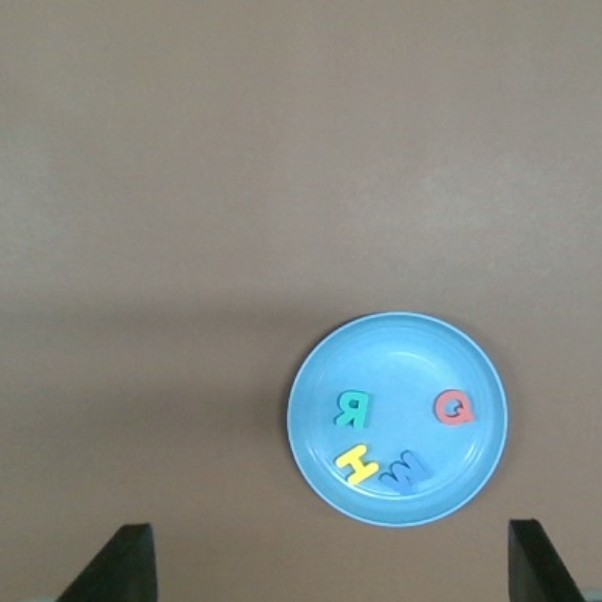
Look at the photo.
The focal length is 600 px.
The straight-line distance between the gripper tips and the blue plate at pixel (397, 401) is 15.5 inches.
